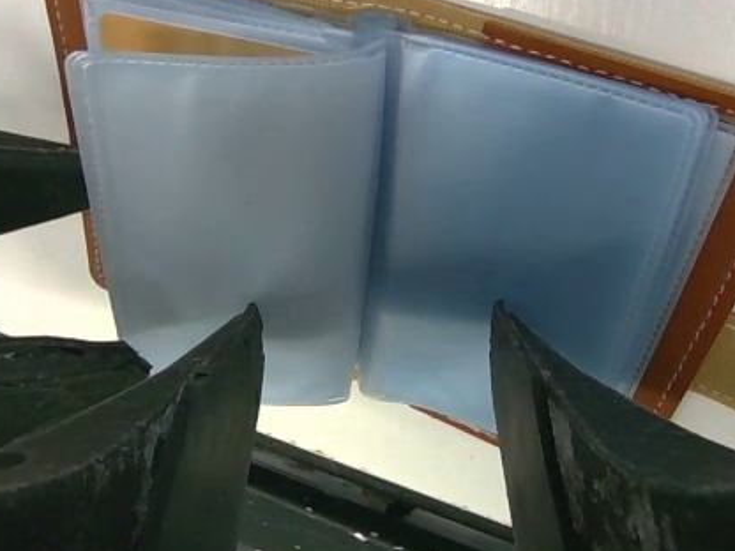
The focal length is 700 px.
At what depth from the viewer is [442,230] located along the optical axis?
141 millimetres

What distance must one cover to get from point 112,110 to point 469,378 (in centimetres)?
9.5

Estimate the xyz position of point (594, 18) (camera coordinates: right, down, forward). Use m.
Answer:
(0.038, -0.043, 0.112)

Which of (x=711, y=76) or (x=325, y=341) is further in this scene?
(x=325, y=341)

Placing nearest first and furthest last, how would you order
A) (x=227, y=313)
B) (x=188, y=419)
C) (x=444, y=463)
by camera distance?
(x=188, y=419) < (x=227, y=313) < (x=444, y=463)

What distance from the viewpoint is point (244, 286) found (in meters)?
0.147

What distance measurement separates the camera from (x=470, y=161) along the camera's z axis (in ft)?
0.427

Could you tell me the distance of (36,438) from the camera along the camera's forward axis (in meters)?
0.087

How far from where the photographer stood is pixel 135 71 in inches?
4.62

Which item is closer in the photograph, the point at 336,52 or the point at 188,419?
the point at 188,419

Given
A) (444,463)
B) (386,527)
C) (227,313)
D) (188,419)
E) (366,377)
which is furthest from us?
(386,527)

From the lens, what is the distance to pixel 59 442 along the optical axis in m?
0.086

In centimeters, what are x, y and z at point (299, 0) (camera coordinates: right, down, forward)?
(-1.3, -5.4, 13.4)

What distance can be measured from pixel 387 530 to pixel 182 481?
0.156m

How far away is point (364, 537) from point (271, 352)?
0.367 ft

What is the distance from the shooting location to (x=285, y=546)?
27.2 centimetres

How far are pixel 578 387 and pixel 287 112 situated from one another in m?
0.068

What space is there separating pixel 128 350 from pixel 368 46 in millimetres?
77

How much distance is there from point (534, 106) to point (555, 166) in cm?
1.2

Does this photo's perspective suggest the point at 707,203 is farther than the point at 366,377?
No

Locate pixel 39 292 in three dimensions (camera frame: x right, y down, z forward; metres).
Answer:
(-0.116, 0.006, 0.252)

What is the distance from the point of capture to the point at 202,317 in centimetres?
15.2

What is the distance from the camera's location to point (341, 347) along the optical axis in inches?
6.41
